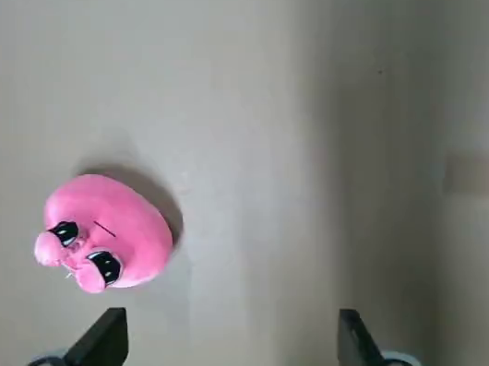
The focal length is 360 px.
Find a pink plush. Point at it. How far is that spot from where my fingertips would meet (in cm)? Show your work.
Where the fingertips would meet: at (235, 313), depth ≈ 15.6 cm
Pink plush: at (106, 234), depth ≈ 49.0 cm
Ahead = object depth - fingertip depth = 49.0 - 15.6 = 33.4 cm
Right of the fingertips ≈ -19.5 cm
Down from the fingertips ≈ 0.0 cm
Straight-line distance = √(ahead² + right² + down²) = √(33.4² + (-19.5)² + 0.0²) = 38.7 cm
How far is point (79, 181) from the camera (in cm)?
54.1
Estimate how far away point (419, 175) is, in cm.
59.0
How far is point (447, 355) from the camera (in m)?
0.669
